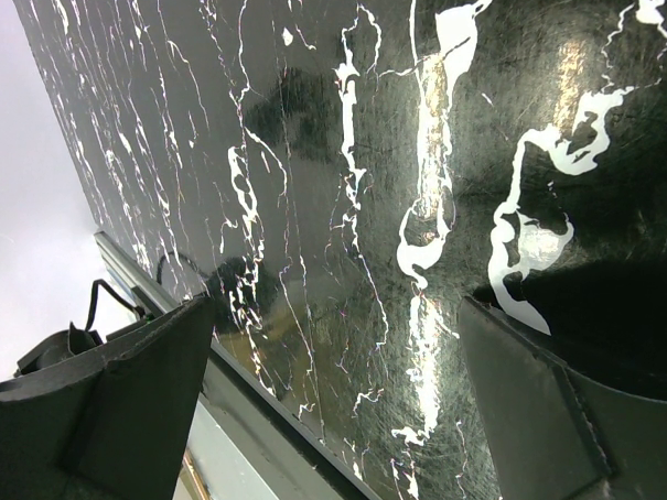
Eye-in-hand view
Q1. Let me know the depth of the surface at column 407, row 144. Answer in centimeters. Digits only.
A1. 14.5

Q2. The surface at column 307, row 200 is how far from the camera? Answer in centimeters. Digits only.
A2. 20.4

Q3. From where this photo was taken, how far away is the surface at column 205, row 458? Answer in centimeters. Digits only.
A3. 68.8

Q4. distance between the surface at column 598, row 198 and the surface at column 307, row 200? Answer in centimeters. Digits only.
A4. 12.7

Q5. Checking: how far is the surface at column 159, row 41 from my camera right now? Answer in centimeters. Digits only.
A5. 26.5

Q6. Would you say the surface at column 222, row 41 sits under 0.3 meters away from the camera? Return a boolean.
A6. True

